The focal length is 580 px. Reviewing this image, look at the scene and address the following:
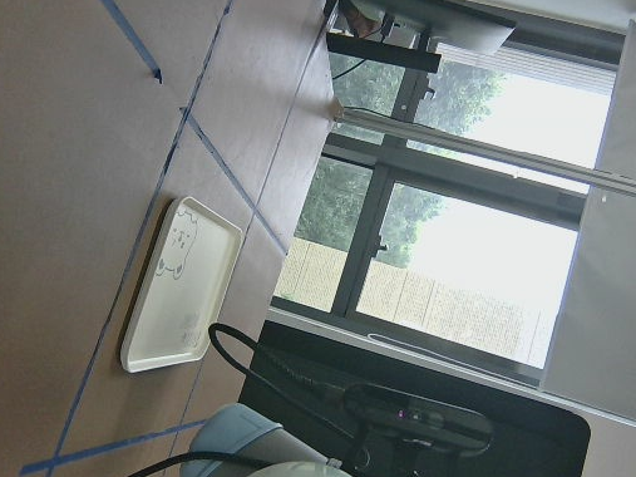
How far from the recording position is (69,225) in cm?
50.4

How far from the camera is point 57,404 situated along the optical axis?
56.7 cm

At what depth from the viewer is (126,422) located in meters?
0.747

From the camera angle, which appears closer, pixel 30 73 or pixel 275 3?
pixel 30 73

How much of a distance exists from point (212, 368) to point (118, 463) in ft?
1.064

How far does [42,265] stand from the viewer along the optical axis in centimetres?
48.1

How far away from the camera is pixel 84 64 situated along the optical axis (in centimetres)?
46.2

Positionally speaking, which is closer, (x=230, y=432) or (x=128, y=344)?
(x=230, y=432)

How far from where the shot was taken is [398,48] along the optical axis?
1.258 meters

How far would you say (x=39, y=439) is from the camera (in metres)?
0.553

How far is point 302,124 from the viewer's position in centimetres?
122.4

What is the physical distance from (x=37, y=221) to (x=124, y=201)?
0.433 feet

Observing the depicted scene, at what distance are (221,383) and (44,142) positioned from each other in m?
0.817

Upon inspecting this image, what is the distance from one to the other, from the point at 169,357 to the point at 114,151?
0.385 meters

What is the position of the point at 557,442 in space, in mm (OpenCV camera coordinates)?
(845, 720, 2060)

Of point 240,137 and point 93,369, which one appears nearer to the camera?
point 93,369

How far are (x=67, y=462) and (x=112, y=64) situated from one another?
42.1 cm

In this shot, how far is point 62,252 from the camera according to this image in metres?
0.504

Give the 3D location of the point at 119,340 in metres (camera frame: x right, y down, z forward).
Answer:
(-0.228, 0.118, 0.665)

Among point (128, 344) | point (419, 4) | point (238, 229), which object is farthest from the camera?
point (419, 4)

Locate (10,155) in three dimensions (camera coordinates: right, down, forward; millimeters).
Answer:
(-217, -59, 410)

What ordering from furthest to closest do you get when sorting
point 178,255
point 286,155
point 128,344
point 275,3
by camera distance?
point 286,155 → point 275,3 → point 178,255 → point 128,344

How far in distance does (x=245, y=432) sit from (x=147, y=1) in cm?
38.9
